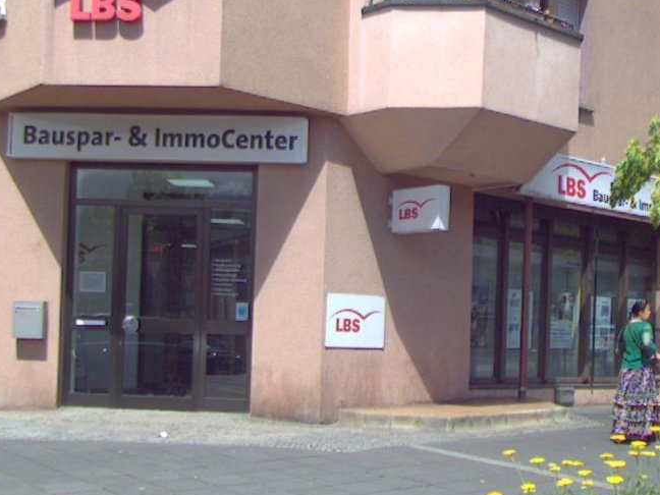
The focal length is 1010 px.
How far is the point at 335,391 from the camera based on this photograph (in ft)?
39.5

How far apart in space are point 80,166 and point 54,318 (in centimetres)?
190

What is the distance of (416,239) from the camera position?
13037 mm

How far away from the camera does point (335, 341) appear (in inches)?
475

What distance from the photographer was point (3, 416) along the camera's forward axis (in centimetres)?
1158

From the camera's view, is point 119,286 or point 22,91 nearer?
point 22,91

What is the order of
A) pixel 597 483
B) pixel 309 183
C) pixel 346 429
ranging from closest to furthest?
pixel 597 483 < pixel 346 429 < pixel 309 183

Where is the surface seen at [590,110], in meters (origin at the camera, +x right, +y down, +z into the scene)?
(3.89, -1.96, 15.23)

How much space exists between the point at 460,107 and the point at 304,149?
189 cm

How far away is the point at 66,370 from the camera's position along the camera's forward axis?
1234cm

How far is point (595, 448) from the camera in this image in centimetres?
1046

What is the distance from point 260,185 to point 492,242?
413 centimetres

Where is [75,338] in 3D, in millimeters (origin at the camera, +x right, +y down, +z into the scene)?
(-3245, 1126, 12935)

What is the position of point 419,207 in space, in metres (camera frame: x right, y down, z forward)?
(1.09, -0.46, 12.36)

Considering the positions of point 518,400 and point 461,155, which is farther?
point 518,400

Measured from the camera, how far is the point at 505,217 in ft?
48.0

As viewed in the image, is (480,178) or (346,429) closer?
(346,429)

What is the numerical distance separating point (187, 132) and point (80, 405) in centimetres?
341

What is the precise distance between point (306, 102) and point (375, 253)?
2.05 m

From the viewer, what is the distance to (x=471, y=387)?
537 inches

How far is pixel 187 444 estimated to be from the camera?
32.2 feet

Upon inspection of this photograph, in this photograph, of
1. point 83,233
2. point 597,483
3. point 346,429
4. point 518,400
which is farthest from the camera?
point 83,233

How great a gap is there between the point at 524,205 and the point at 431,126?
11.0 ft
